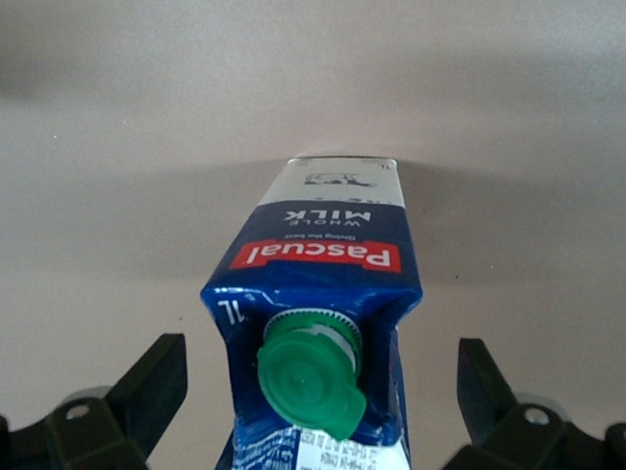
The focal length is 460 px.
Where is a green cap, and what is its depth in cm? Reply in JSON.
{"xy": [309, 356], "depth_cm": 12.8}
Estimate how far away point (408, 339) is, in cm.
36.0
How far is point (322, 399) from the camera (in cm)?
12.9
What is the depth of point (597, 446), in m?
0.101
